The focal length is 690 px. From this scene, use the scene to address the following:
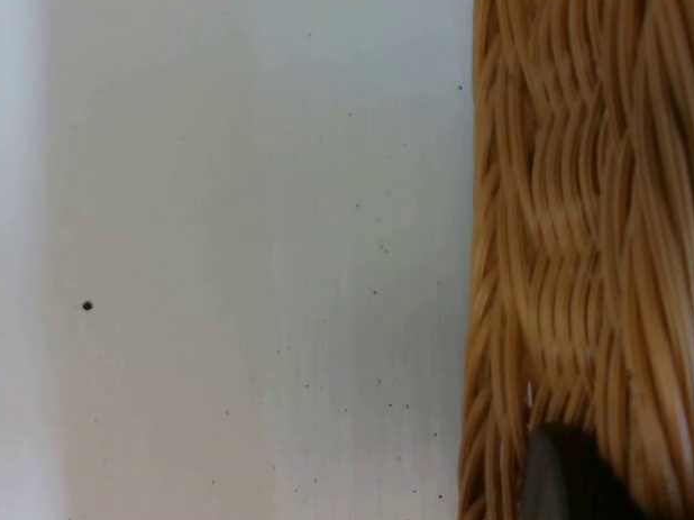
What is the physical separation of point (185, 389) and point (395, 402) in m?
0.061

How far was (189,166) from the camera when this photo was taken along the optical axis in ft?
0.600

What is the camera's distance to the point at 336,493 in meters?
0.195

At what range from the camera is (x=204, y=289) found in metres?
0.183

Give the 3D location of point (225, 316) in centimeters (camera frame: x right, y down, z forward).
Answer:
(-3.2, 1.5, 18.3)

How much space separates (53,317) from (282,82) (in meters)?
0.086

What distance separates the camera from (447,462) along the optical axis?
0.212 meters

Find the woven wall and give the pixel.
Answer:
(583, 237)

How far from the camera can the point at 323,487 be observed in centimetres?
19.3

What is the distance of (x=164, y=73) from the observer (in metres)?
0.182

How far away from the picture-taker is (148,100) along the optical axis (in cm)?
18.1

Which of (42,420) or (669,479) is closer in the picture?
(669,479)

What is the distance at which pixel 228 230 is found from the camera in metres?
0.185

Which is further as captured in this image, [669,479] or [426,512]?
[426,512]

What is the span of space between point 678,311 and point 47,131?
0.492 ft

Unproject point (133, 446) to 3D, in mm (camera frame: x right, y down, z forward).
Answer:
(-54, 47, 175)

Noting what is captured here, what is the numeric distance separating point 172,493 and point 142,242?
6.5 centimetres
